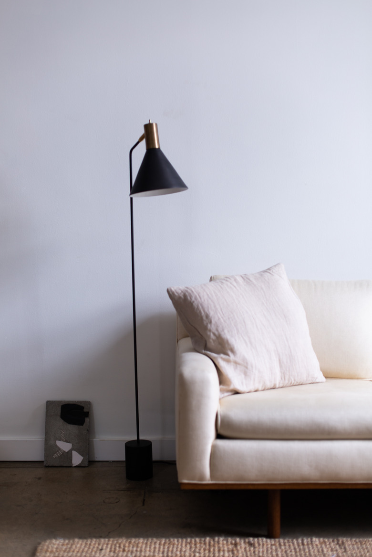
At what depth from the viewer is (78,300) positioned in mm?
2375

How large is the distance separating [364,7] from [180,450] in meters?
2.24

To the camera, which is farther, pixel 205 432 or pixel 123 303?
pixel 123 303

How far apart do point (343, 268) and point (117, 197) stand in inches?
46.5

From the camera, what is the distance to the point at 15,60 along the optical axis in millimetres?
2344

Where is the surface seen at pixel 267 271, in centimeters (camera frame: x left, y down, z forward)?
(-35, -3, 204)

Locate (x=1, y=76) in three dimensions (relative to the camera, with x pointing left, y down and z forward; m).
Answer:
(0.91, -1.00, 2.35)

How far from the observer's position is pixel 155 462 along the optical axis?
232 cm

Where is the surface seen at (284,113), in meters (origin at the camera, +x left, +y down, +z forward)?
(-0.49, -0.82, 2.36)

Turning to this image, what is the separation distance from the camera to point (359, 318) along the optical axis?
205 centimetres

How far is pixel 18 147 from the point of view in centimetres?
236

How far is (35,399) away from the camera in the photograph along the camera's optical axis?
2.38 meters

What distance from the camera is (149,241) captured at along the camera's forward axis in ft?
7.75

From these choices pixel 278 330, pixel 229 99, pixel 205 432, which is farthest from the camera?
pixel 229 99

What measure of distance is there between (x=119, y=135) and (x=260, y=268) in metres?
0.96

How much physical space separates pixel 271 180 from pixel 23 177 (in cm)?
123

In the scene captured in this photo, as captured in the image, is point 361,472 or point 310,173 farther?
point 310,173

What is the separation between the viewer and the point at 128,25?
2334 mm

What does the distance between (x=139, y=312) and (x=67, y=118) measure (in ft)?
3.35

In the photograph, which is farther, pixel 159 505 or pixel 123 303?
pixel 123 303

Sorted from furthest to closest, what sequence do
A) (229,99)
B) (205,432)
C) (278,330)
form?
(229,99)
(278,330)
(205,432)

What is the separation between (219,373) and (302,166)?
1218 millimetres

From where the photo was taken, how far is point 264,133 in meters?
2.36
